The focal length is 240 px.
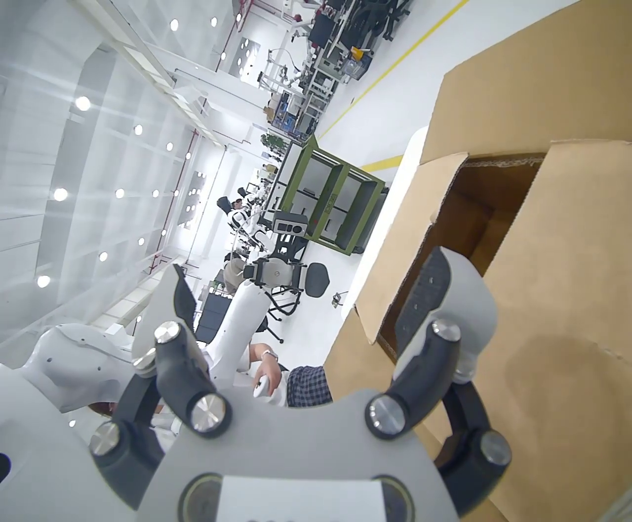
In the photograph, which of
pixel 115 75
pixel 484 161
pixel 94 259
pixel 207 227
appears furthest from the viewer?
pixel 207 227

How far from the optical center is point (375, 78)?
3.017 metres

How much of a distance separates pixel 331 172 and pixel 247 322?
62.00 inches

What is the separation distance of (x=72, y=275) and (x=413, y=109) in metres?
6.062

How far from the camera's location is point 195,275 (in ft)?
20.553

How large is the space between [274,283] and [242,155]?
21.077 feet

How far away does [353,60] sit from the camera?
11.367 ft

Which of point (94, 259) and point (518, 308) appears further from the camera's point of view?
point (94, 259)

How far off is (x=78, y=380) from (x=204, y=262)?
6430 millimetres

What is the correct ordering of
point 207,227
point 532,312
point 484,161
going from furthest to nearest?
point 207,227
point 484,161
point 532,312

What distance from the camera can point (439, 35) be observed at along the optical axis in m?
1.958

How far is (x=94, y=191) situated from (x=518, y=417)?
19.150 ft

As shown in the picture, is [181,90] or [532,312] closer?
[532,312]

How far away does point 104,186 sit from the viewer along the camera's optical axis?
14.109 feet

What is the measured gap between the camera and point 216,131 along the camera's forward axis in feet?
19.724

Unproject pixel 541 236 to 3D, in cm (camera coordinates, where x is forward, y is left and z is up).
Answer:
(15.6, -16.7, 1.1)

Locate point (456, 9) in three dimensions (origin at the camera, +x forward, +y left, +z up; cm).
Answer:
(180.5, -128.8, 209.1)

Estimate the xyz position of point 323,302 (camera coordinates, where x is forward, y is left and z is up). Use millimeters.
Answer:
(2401, -142, -516)

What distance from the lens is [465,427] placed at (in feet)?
0.223

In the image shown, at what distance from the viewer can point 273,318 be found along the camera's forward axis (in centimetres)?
353.3

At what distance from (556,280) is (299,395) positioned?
2.885ft

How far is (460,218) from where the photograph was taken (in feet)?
1.190

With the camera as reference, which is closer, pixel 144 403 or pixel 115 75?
pixel 144 403
